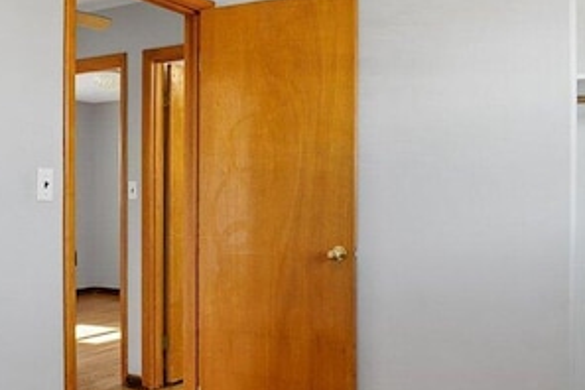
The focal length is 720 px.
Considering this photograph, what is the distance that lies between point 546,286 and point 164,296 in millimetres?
2539

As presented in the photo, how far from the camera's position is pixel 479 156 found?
9.06 ft

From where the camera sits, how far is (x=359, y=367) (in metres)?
3.00

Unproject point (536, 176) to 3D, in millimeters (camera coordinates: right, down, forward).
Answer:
(896, -68, 2654)

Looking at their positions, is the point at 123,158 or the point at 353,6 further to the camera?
the point at 123,158

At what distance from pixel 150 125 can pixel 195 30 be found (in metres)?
1.26

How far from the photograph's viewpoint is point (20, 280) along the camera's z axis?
239 centimetres

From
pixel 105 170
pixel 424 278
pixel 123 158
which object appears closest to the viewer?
pixel 424 278

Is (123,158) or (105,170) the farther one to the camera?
(105,170)

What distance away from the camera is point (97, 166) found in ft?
31.0

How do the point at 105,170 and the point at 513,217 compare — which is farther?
the point at 105,170

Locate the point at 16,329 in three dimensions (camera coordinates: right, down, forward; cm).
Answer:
(-92, 45, 238)

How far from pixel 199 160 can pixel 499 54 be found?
4.57 feet

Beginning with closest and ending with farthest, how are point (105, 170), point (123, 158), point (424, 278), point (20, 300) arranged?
point (20, 300)
point (424, 278)
point (123, 158)
point (105, 170)

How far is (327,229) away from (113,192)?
22.7ft

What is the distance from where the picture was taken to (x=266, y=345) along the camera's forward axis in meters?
3.12

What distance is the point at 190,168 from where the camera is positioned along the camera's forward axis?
3372mm

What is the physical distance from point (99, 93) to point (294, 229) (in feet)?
20.4

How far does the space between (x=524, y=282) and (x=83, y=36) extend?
3.50m

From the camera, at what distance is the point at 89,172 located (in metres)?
9.48

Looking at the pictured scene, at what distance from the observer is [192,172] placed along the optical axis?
3.36 meters

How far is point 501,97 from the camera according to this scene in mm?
2728

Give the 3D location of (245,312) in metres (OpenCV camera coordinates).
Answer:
(-0.21, 0.52, 3.17)
